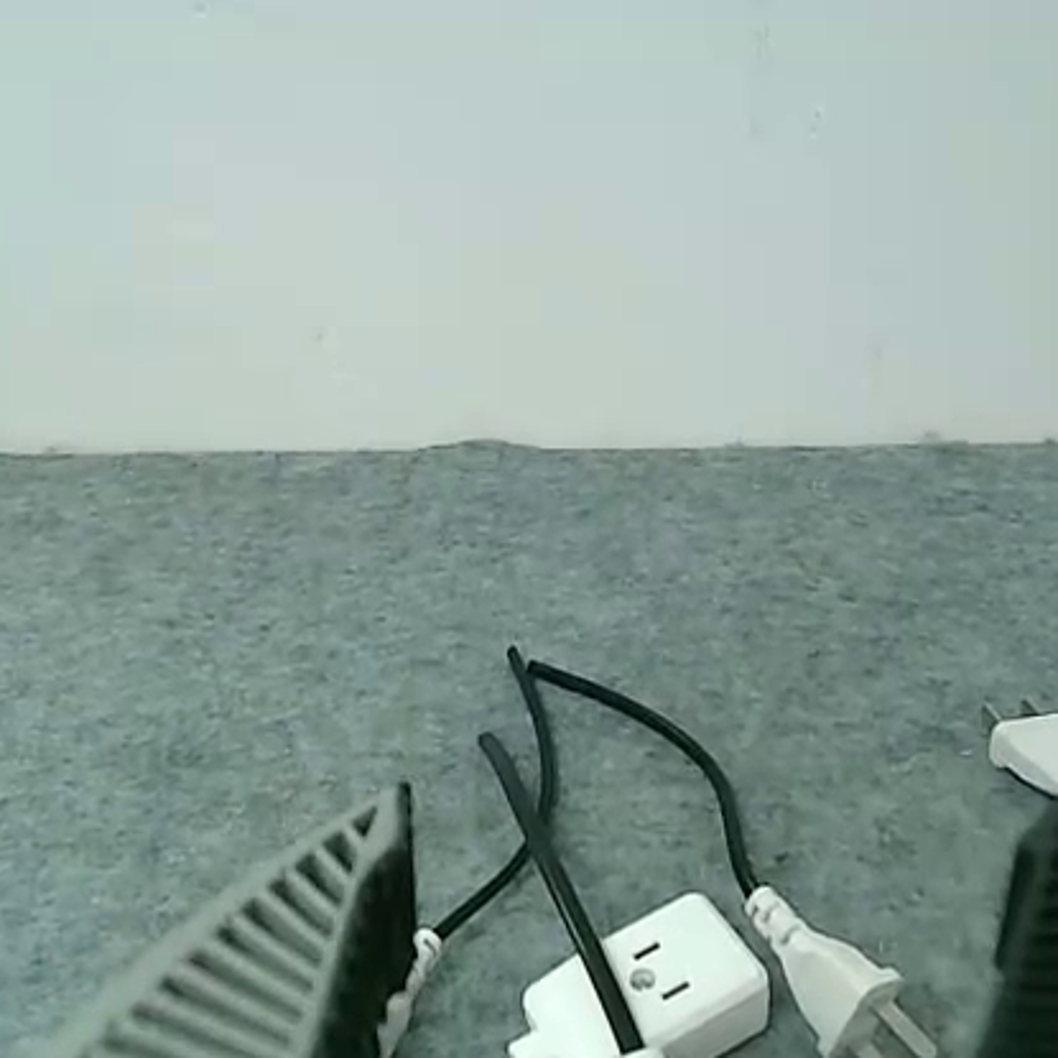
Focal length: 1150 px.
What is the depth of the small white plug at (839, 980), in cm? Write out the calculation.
Actual size: about 1.9 cm
Edge pixels: (811, 1024), (859, 952)
Size in the image = sqrt((859 - 811)^2 + (1024 - 952)^2) = 87 px
Distance = focal length * actual size / size in the image = 1150 * 1.9 / 87 = 25.1 cm
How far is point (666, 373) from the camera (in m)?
0.469
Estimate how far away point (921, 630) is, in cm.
36.8
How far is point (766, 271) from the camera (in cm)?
43.7
